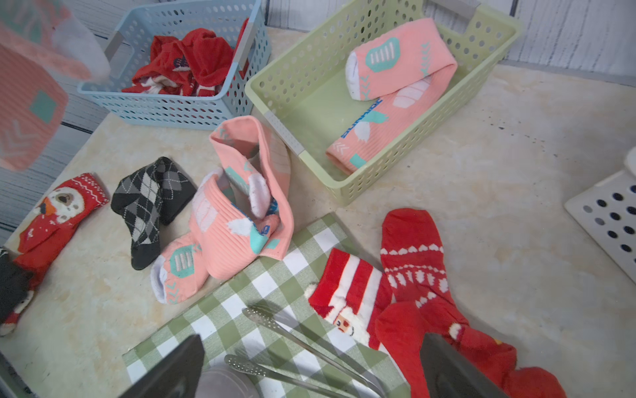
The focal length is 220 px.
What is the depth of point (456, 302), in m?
0.251
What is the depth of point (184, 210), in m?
0.361
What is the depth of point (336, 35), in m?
0.332
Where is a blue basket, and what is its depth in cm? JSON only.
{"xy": [173, 18], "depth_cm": 43.8}
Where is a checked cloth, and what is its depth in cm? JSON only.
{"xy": [270, 285], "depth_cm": 28.2}
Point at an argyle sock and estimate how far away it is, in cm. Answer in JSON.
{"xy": [153, 194], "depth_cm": 35.7}
